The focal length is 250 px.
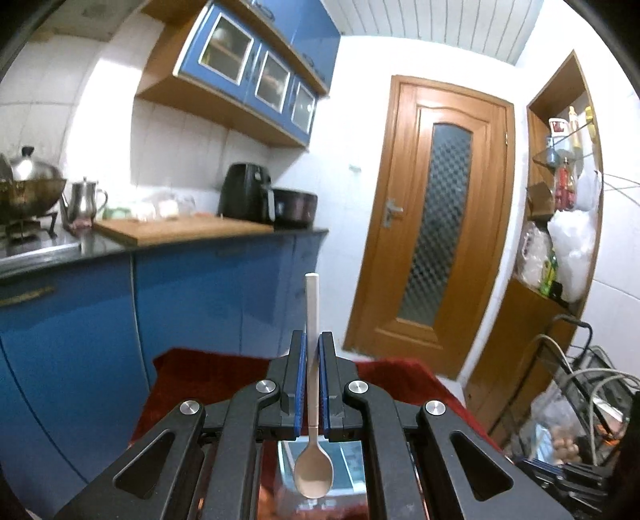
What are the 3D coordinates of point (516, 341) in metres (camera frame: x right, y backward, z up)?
(0.953, -0.843, -0.317)

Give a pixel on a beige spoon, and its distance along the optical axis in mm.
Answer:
(313, 464), 100 mm

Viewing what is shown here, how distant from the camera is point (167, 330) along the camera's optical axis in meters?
0.590

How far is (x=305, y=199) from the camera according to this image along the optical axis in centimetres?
135.0

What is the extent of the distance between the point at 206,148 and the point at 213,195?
27.3cm

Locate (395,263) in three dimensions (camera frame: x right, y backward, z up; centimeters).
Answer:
(48.8, -144.5, 6.3)

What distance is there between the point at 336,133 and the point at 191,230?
122.5 cm

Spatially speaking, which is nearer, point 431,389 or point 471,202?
point 431,389

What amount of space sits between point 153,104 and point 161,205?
0.520m

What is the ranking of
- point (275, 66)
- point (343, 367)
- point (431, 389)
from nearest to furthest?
point (343, 367) → point (431, 389) → point (275, 66)

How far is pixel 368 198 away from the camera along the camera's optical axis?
4.702ft

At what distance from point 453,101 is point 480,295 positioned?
4.063 ft

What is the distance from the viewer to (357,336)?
1612 millimetres

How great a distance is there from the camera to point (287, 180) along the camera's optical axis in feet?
5.222

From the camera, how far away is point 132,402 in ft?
1.562

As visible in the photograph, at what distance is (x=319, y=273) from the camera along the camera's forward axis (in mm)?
1633

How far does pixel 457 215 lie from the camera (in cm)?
125.8

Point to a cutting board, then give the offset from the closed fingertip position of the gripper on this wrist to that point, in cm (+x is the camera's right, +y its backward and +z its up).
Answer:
[180, 231], offset (-34.9, -44.0, 14.6)

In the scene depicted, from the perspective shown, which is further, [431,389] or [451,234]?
[451,234]
